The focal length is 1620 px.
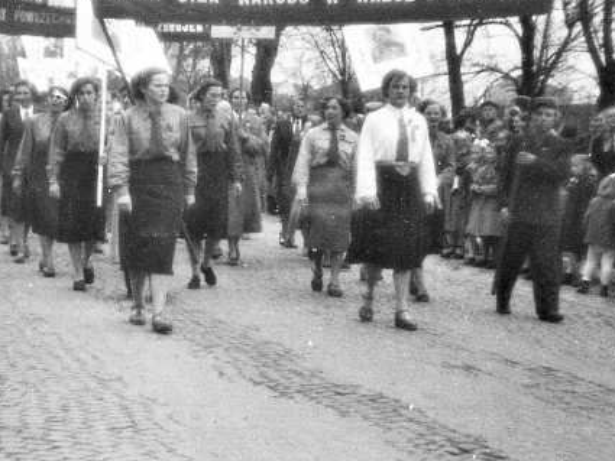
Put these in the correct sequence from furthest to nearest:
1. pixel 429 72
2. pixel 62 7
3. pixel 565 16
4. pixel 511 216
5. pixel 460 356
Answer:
pixel 565 16 > pixel 62 7 > pixel 429 72 > pixel 511 216 > pixel 460 356

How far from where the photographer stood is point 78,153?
13831mm

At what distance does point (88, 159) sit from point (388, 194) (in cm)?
327

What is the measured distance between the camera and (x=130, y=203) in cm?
1077

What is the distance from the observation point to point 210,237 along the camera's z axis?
14.5 metres

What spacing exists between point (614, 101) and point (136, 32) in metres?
26.8

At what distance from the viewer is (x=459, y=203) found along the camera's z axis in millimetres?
18208

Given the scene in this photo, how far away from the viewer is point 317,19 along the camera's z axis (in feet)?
35.4

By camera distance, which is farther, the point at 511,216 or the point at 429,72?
the point at 429,72

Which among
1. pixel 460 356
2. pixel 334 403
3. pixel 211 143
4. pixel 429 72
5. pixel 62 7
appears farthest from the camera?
pixel 62 7

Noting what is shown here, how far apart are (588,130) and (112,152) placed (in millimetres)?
13821

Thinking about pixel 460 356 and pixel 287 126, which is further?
pixel 287 126

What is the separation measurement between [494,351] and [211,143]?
521 cm

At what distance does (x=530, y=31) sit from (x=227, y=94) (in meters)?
17.7

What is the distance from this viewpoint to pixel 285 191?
2010 centimetres

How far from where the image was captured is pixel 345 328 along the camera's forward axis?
11.3m

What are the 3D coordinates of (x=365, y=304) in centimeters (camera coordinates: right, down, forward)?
(42, 54, 1177)

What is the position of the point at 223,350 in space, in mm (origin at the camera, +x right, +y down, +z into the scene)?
(-518, 742, 9971)

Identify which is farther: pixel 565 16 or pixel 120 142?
pixel 565 16

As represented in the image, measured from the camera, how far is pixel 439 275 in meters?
16.5

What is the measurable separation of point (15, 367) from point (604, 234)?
7042mm

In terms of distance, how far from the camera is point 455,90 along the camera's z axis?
40189 mm

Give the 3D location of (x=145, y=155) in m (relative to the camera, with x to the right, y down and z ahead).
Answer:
(-1.09, -0.51, 10.86)
